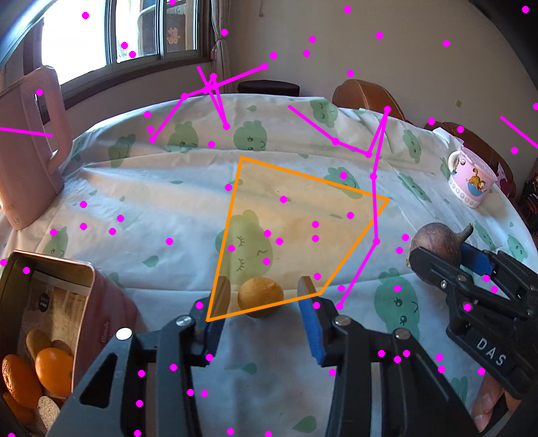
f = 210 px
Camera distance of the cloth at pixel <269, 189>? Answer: 20.5 centimeters.
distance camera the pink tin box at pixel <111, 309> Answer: 8.6 centimeters.
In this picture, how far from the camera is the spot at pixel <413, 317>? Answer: 11.7 centimeters.
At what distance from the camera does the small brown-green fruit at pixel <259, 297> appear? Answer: 10.9 centimeters.
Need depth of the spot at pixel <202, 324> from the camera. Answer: 7.4 centimeters.
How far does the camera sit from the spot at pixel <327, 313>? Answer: 8.2 centimeters.
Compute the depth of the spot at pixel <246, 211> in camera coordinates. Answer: 17.8 centimeters.
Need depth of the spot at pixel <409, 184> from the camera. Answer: 23.7 centimeters.
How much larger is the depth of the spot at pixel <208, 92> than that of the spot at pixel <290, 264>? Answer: 155.1 centimeters.
